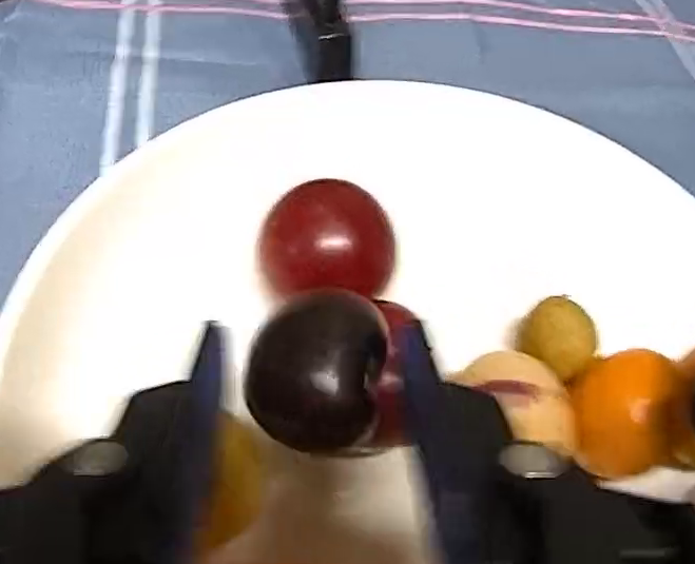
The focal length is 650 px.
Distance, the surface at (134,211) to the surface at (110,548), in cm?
13 cm.
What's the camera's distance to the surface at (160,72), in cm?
26 cm.
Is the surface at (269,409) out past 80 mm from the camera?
Yes.
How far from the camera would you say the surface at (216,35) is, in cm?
29 cm.
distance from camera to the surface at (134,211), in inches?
7 in.
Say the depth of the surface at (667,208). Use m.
0.23 m.
